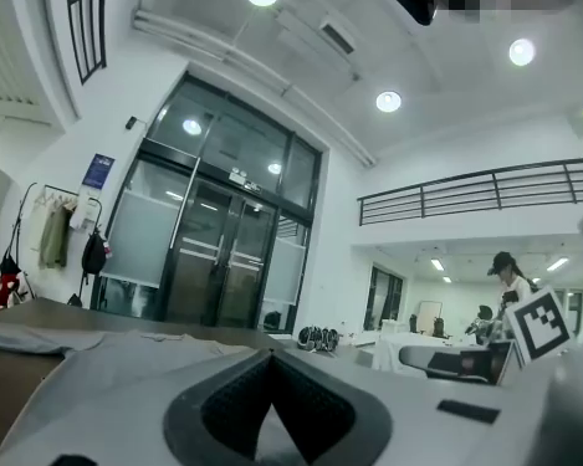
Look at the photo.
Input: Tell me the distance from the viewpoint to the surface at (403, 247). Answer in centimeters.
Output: 424.0cm.
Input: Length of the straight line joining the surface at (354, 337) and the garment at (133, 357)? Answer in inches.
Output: 182.5in.
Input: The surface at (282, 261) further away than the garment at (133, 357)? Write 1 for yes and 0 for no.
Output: 1
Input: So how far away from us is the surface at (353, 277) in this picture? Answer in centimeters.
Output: 443.8cm.
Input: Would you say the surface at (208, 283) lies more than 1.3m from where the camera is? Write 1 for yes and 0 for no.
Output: 1
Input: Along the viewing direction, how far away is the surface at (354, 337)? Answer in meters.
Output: 3.981m.
